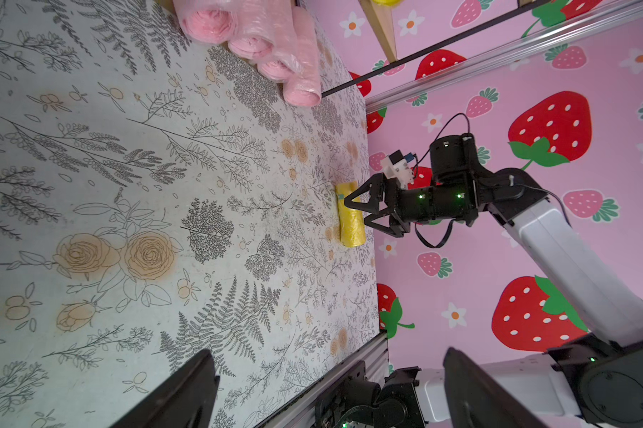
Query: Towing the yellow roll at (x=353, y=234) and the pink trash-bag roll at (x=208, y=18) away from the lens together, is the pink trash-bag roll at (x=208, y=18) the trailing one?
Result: Yes.
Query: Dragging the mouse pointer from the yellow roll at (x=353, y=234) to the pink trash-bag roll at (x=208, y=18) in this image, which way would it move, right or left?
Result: Left.
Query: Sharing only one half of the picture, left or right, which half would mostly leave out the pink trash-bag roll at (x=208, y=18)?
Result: Right.
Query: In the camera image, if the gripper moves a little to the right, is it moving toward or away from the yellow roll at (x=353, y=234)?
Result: Toward.
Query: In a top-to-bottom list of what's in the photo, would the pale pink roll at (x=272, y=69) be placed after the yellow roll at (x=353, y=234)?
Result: No.
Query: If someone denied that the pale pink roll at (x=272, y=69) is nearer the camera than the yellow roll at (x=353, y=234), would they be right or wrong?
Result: Wrong.
